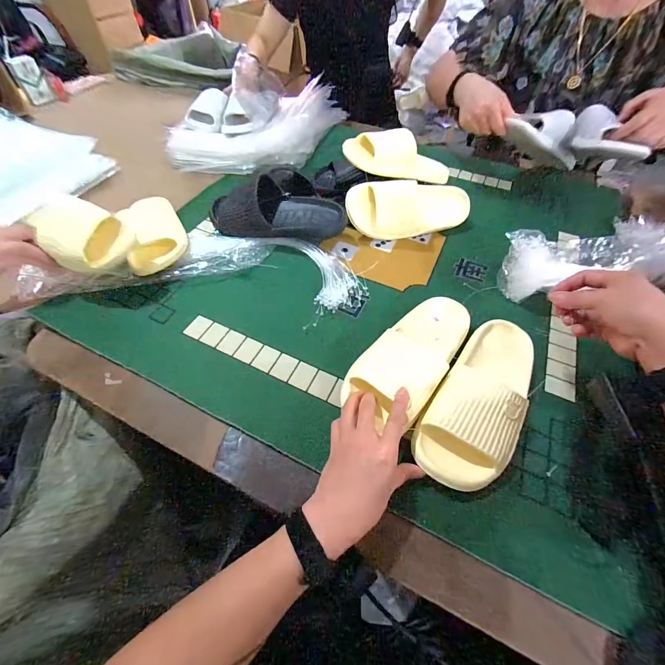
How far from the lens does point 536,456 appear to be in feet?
1.32

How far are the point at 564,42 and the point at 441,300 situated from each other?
698 millimetres

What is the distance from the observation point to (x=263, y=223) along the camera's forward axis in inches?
23.48

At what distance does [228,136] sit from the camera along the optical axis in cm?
77.9

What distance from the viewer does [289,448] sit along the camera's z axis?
39.4 centimetres

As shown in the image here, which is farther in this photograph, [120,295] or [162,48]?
[162,48]

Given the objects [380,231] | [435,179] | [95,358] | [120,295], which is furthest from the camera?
[435,179]

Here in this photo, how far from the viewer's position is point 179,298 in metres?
0.51

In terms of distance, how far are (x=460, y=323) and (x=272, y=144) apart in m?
0.59

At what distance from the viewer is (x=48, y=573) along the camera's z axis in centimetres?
35.9

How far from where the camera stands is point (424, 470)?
1.210 ft

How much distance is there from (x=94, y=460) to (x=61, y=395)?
4.07 inches

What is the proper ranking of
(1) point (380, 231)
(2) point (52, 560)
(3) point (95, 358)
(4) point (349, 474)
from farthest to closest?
(1) point (380, 231)
(3) point (95, 358)
(2) point (52, 560)
(4) point (349, 474)

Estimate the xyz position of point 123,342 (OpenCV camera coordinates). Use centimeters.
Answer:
(-30.9, 1.5, 46.3)

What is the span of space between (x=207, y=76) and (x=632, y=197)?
4.267 feet

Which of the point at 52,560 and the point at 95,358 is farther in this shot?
the point at 95,358

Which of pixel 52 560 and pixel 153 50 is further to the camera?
pixel 153 50

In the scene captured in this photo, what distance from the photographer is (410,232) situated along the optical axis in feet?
2.02

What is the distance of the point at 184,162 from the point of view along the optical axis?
0.74 m

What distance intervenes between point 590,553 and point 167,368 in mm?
543

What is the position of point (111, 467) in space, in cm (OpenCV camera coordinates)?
(-30.1, 18.2, 42.7)

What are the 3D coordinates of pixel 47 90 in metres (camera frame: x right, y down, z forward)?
(-0.876, -0.744, 0.958)

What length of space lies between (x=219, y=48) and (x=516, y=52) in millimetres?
1086
